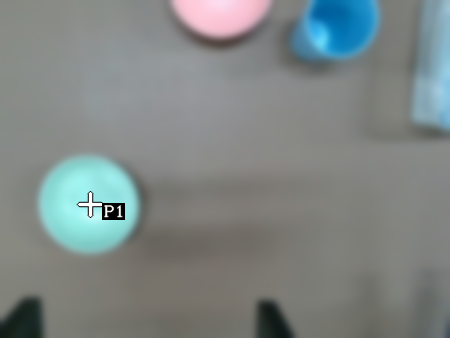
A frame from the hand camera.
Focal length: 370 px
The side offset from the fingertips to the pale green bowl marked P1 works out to 116 mm to the left.
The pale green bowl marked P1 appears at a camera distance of 549 mm.
